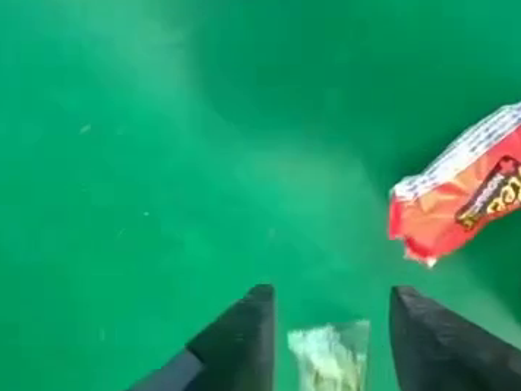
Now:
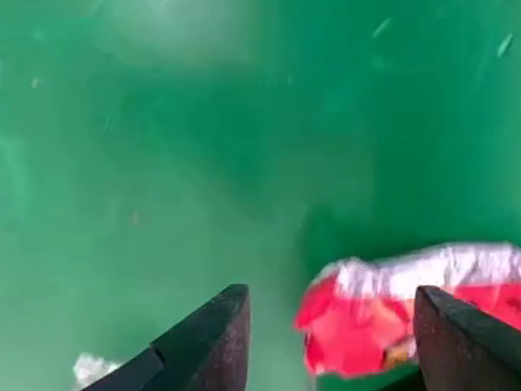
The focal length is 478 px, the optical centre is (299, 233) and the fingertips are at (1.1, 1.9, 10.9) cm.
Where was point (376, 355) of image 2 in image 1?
[455, 226]
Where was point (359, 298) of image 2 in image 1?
[418, 196]
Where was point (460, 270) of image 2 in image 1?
[480, 140]
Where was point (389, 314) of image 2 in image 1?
[445, 196]
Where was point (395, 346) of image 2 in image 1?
[467, 210]
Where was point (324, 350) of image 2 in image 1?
[419, 242]
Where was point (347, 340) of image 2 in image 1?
[428, 227]
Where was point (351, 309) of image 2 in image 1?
[417, 205]
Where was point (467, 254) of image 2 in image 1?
[479, 127]
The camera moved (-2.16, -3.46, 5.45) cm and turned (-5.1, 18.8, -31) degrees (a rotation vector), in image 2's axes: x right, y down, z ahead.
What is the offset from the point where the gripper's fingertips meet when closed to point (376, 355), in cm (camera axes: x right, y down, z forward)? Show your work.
Match in image 1: (455, 226)
Lens distortion: small
With the camera's turn undone = (455, 226) rotated by (5.1, -18.8, 31) degrees = (293, 223)
Shift in y = 223 − 355 = -132 px
Pixels from centre = 223 − 233 = -10 px
Depth = (focal length × move down − pixels from centre × move ahead) / shift = (478 × (-3.46) − (-10) × 5.45) / (-132) = (-1653.88 − (-54.5)) / (-132) = -1599.38 / (-132) = 12.1 cm
Right of the camera = (x − centre x) × depth / focal length = (376 − 299) × 12.1 / 478 = 1.9 cm
Down from the camera = (y − centre y) × depth / focal length = (355 − 233) × 12.1 / 478 = 3.1 cm
From the fingertips = (right, down, depth) − fingertips = (1.9, 3.1, 12.1) − (1.1, 1.9, 10.9) = (0.8, 1.2, 1.2) cm
Between the fingers? maybe
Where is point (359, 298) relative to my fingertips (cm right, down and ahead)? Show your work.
Match in image 1: (418, 196)
Lens distortion: small
With the camera's turn undone = (418, 196) rotated by (5.1, -18.8, 31) degrees = (279, 180)
Shift in y = 180 − 298 = -118 px
Pixels from centre = 180 − 233 = -53 px
Depth = (focal length × move down − pixels from centre × move ahead) / shift = (478 × (-3.46) − (-53) × 5.45) / (-118) = (-1653.88 − (-288.85)) / (-118) = -1365.03 / (-118) = 11.6 cm
Right of the camera = (x − centre x) × depth / focal length = (359 − 299) × 11.6 / 478 = 1.5 cm
Down from the camera = (y − centre y) × depth / focal length = (298 − 233) × 11.6 / 478 = 1.6 cm
From the fingertips = (right, down, depth) − fingertips = (1.5, 1.6, 11.6) − (1.1, 1.9, 10.9) = (0.4, -0.3, 0.7) cm
Between the fingers? maybe
